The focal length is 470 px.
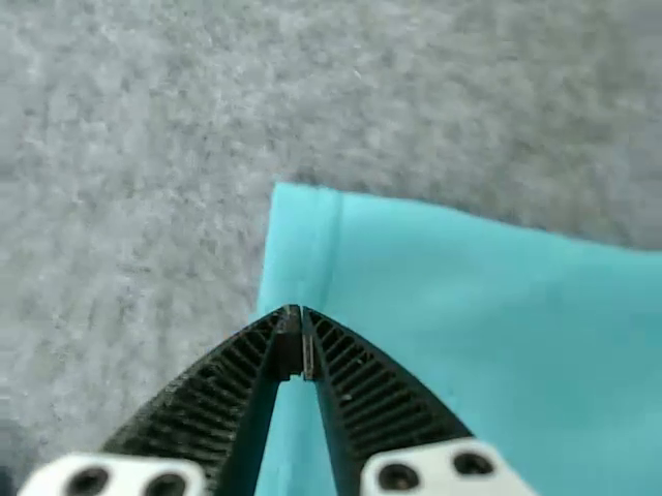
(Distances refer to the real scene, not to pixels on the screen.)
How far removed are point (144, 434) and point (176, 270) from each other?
6.8 cm

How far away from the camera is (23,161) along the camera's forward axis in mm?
144

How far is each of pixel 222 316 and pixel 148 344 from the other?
0.025 meters

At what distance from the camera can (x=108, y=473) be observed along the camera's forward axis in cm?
7.2

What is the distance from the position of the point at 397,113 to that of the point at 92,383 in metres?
0.126

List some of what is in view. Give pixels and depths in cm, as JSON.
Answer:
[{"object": "hem", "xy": [301, 238], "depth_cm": 13.5}]

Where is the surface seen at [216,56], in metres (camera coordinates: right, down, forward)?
(-0.030, -0.055, 0.140)

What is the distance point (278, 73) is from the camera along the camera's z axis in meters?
0.140

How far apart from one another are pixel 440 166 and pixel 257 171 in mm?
55

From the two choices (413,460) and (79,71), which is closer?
(413,460)

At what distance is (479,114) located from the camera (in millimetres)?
139

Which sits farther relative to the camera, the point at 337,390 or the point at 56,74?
the point at 56,74

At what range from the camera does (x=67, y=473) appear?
72 millimetres

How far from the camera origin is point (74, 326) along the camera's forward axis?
148 millimetres

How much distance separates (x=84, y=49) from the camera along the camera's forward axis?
0.141 meters

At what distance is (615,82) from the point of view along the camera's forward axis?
0.137m

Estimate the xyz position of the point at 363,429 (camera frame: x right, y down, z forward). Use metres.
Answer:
(0.008, 0.033, 0.084)
